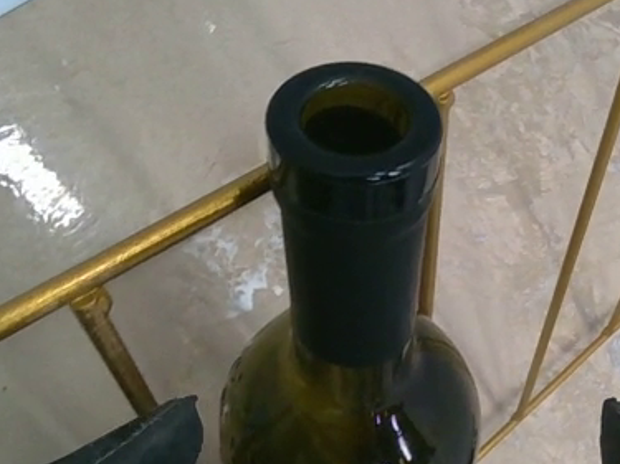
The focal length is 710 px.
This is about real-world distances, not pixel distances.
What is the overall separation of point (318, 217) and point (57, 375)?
24.4 cm

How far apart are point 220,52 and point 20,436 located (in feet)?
0.64

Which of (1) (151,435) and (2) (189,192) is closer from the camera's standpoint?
(1) (151,435)

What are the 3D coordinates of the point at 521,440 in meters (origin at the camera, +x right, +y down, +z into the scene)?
(0.126, 0.125, 0.403)

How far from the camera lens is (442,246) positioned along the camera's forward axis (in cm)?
39.3

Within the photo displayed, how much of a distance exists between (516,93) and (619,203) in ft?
0.34

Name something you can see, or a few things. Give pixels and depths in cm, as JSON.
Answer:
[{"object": "wine bottle", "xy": [346, 438], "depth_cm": 16.5}]

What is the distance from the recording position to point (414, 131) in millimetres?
112

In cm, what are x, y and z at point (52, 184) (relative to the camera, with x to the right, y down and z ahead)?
(-10.7, -1.9, 32.8)

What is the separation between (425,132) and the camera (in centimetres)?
11.1

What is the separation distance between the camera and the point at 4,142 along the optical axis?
0.32 m

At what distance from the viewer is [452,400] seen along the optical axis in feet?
0.58

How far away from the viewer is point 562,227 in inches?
16.69

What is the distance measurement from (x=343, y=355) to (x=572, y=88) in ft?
1.15

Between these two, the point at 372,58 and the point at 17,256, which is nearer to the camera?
the point at 17,256

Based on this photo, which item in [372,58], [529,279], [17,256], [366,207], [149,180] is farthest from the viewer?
[529,279]

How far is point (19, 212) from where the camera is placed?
1.058 feet

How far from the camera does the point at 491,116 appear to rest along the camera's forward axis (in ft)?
1.35
